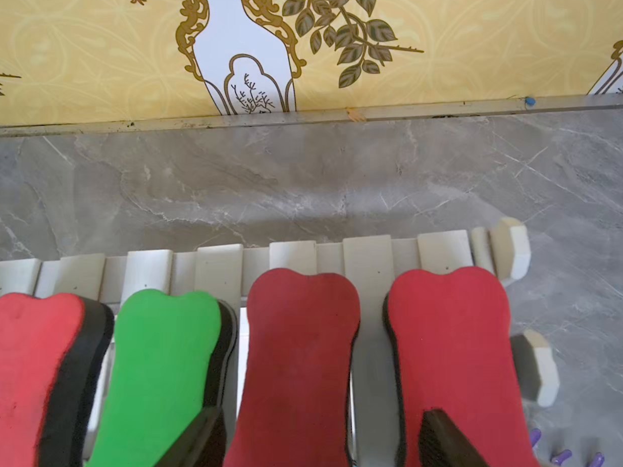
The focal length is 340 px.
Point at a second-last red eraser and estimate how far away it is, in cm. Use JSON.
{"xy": [293, 400], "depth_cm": 10.8}
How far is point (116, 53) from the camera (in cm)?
44.7
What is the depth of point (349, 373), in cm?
11.7
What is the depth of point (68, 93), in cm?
51.0
